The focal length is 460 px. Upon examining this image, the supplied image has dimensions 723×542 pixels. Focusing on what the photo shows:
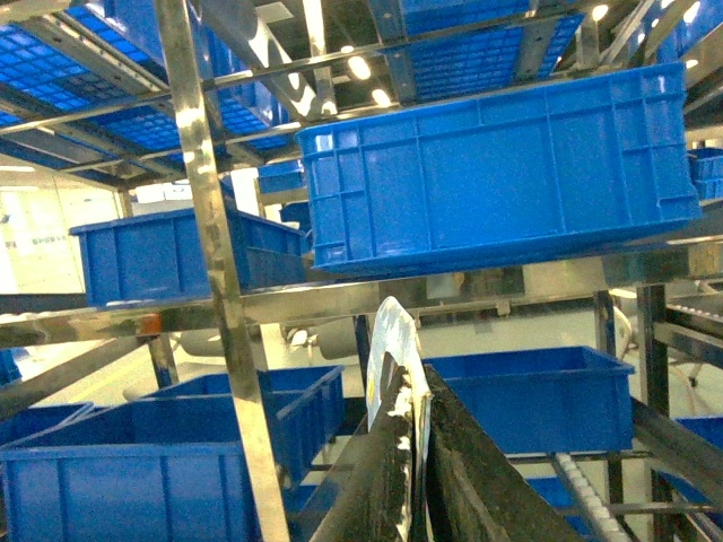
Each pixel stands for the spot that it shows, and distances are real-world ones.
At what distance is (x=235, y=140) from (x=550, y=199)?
79.8cm

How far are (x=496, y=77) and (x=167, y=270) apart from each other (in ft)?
2.49

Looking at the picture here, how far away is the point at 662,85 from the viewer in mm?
468

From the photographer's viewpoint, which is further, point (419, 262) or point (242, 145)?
point (242, 145)

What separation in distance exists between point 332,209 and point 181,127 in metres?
0.19

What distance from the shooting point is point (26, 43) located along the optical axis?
2.226ft

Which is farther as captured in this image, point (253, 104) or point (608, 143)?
point (253, 104)

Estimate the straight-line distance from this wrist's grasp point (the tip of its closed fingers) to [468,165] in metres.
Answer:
0.43

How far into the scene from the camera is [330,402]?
1.16m

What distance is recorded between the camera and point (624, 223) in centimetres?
47.3

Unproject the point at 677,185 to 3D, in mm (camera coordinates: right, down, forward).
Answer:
(313, -99, 469)

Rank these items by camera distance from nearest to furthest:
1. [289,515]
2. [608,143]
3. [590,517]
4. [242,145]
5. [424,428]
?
[424,428] < [608,143] < [289,515] < [590,517] < [242,145]

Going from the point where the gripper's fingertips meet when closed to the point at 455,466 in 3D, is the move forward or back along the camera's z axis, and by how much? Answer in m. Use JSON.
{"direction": "back", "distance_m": 0.028}

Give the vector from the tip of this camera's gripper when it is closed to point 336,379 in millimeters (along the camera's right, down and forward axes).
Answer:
(-112, 244, 1126)

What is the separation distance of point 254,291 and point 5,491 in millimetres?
611

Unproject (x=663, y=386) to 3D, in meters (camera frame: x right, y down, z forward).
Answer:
(0.720, 0.264, 1.129)

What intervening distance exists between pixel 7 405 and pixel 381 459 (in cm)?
122.2

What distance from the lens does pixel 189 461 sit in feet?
2.24

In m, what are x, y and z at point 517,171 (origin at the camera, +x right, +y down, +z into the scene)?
(0.154, -0.119, 0.489)

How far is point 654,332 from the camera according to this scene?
1104 millimetres

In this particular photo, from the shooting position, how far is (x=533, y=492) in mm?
66

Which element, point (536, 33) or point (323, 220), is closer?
point (323, 220)

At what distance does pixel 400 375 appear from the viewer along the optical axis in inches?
3.52

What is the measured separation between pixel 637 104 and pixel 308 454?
0.85 metres

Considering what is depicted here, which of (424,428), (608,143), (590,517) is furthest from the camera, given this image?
(590,517)

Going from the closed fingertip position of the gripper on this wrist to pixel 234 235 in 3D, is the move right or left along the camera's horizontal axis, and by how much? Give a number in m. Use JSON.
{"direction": "left", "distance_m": 0.174}

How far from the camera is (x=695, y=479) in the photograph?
806mm
